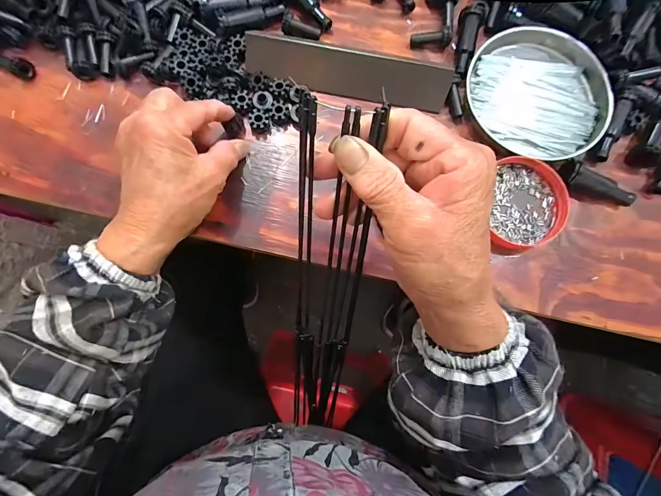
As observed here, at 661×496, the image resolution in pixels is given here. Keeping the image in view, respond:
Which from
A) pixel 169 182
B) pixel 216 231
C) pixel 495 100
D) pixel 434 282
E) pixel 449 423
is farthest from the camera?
pixel 495 100

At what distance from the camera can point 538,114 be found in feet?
1.06

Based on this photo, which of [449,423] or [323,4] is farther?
[323,4]

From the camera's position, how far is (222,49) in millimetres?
309

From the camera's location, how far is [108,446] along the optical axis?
1.366ft

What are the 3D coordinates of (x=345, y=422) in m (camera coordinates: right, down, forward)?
(0.023, 0.273, 0.519)

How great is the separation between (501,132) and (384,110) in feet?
0.69

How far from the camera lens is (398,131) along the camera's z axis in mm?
172

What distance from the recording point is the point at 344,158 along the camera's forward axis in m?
0.17

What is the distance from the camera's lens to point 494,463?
22.3 cm

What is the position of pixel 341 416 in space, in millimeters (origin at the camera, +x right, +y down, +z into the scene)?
(17, 268, 526)

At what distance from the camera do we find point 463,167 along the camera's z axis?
16.1 centimetres

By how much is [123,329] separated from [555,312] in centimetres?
34.5

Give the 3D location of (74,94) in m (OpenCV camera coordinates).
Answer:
(-0.242, -0.145, 0.312)

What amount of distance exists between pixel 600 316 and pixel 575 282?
0.04 meters

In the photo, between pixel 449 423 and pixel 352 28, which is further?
pixel 352 28

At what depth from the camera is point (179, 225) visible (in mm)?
241

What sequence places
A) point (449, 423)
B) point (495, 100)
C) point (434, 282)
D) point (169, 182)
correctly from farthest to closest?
point (495, 100) > point (169, 182) > point (449, 423) > point (434, 282)

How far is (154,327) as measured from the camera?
9.96 inches

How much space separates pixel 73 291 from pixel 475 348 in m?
0.25

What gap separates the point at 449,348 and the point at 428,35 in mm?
299

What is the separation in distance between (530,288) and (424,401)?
156 mm

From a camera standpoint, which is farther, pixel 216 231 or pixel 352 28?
pixel 352 28
